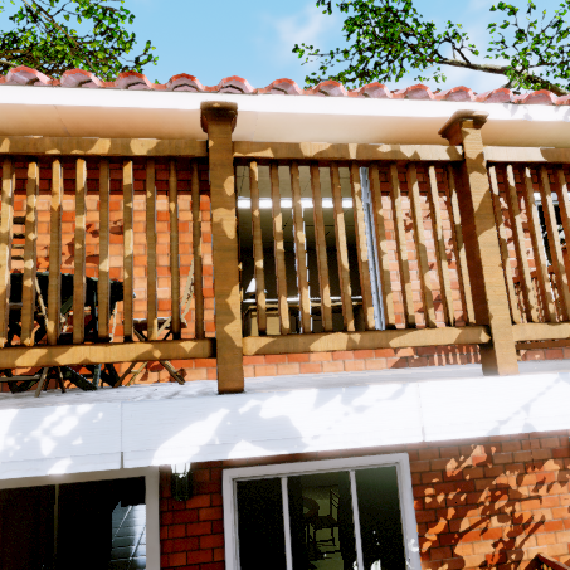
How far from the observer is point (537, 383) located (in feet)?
4.99

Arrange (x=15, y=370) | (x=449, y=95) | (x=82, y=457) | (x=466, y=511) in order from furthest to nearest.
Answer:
(x=449, y=95), (x=466, y=511), (x=15, y=370), (x=82, y=457)

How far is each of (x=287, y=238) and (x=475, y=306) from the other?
712 cm

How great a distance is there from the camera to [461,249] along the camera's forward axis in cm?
168

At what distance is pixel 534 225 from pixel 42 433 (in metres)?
2.00

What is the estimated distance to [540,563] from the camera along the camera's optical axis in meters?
4.43

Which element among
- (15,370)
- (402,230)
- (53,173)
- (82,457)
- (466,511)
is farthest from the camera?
(466,511)

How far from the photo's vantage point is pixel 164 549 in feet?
12.3

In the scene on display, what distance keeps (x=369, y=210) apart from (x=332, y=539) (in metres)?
5.64

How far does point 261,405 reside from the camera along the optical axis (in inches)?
51.6

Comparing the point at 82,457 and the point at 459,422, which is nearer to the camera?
the point at 82,457

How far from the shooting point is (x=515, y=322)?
1653 millimetres

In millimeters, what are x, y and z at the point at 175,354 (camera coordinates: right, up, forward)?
(-379, -239, 1352)

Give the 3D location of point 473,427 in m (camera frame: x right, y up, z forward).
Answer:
(0.66, -0.50, 1.44)

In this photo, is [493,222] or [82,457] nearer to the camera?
[82,457]

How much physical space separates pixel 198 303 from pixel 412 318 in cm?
81

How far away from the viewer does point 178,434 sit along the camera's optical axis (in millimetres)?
1240

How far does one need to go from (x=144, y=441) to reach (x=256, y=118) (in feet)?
12.7

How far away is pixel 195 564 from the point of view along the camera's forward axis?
376 centimetres

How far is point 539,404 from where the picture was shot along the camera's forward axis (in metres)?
1.50

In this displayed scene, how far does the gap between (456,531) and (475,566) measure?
0.40 meters

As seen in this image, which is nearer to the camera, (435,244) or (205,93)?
(435,244)

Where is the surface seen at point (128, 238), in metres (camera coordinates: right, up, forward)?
(-0.57, 0.17, 1.43)
